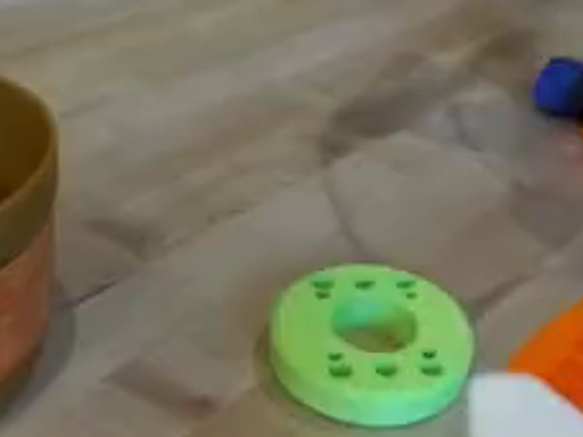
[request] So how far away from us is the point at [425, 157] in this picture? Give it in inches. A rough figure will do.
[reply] 23 inches
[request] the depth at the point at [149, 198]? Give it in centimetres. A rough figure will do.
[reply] 51 centimetres
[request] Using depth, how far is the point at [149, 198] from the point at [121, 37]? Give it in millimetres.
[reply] 202 millimetres
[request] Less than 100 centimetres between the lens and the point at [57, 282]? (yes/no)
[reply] yes
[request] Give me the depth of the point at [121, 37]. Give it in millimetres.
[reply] 672 millimetres
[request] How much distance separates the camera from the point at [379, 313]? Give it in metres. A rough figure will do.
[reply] 0.42 metres
